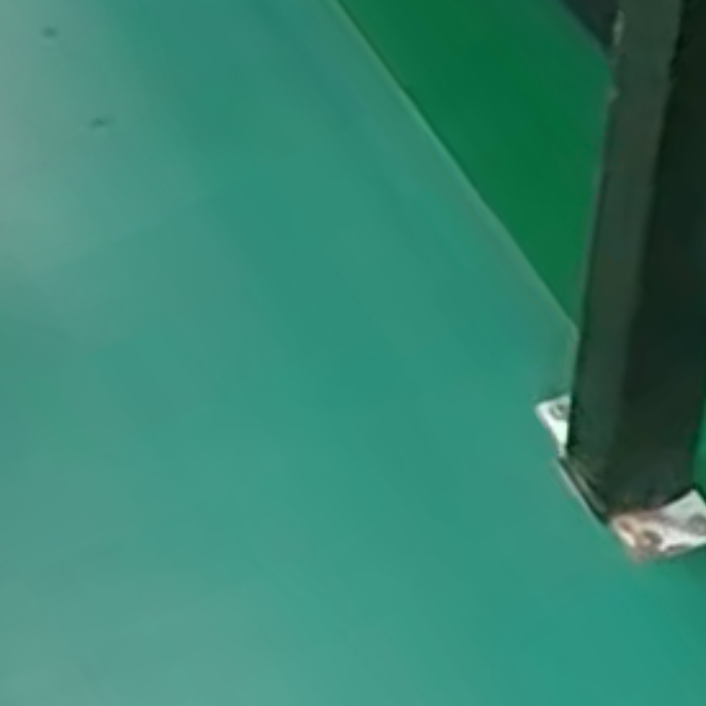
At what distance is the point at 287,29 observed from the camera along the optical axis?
1046 millimetres

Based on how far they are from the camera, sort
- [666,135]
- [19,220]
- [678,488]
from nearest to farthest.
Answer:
[666,135]
[678,488]
[19,220]

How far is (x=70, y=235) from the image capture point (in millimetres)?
1060

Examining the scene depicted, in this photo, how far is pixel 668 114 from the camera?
1.943 feet

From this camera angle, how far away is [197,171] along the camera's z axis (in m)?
1.047

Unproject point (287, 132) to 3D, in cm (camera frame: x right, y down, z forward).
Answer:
(-3.9, -13.1, 105.3)

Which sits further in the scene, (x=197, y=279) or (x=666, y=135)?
(x=197, y=279)

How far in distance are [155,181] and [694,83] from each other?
51.1 cm

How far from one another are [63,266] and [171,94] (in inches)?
4.75

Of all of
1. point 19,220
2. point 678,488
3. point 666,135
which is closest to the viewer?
point 666,135

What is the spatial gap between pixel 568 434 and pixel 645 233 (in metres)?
0.118

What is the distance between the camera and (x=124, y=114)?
1.040 m

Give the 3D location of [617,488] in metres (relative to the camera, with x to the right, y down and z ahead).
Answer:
(0.109, 0.055, 0.701)

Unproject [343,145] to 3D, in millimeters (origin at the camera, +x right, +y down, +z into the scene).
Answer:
(-5, -125, 1057)

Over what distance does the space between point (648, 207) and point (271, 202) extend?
0.466 m

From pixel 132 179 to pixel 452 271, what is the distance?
0.206 metres

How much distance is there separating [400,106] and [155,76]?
0.146m

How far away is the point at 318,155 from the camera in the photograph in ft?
3.448

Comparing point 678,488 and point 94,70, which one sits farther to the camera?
point 94,70

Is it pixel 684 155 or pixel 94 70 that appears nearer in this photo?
pixel 684 155

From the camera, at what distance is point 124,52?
1.040 metres

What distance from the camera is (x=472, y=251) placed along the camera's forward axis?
1.095 metres

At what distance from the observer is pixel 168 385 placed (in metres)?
1.016
